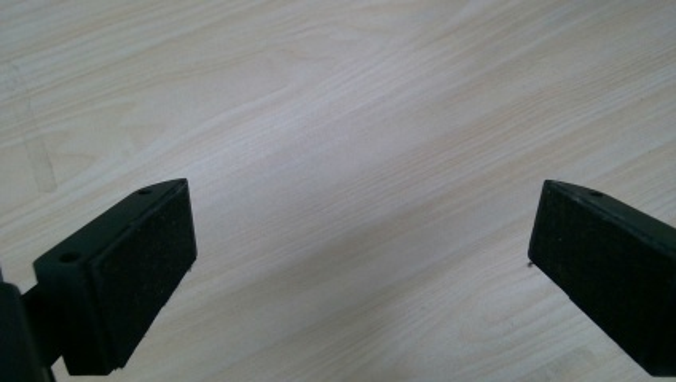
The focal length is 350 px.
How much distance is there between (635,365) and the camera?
16.1 cm

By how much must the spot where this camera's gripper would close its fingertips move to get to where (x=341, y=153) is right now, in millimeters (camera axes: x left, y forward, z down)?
(8, 77, -22)

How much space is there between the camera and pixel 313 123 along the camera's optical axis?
0.19m

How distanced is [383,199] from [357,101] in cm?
5.9

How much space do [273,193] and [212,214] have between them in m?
0.03

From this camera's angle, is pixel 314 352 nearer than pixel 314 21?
Yes

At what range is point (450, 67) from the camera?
0.661 ft

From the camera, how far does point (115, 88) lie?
0.653 ft

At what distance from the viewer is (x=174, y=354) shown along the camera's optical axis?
16.4 cm

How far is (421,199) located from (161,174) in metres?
0.14

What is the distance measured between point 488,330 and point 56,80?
0.27m

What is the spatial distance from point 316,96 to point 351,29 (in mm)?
50

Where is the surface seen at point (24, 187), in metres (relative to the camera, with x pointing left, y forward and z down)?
(0.168, 0.185, -0.002)

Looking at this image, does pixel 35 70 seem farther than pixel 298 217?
Yes

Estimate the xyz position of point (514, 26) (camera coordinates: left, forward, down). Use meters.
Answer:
(-0.107, 0.209, -0.100)

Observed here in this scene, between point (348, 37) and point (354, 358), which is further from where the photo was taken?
point (348, 37)

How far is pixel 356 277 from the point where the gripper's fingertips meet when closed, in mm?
73

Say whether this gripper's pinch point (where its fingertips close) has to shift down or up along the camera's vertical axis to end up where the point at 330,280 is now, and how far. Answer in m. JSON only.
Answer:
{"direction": "down", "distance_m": 0.043}

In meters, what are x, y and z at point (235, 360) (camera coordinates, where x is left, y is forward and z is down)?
(0.049, 0.163, 0.080)

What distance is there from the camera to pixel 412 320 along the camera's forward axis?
0.548ft

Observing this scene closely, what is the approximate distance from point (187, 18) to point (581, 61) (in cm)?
23.8

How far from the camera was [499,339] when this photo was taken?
0.17m

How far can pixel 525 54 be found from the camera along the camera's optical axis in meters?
0.20

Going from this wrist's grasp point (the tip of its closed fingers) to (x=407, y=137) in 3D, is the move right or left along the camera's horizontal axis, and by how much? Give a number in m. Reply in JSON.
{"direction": "right", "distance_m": 0.028}

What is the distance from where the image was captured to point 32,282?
170 mm
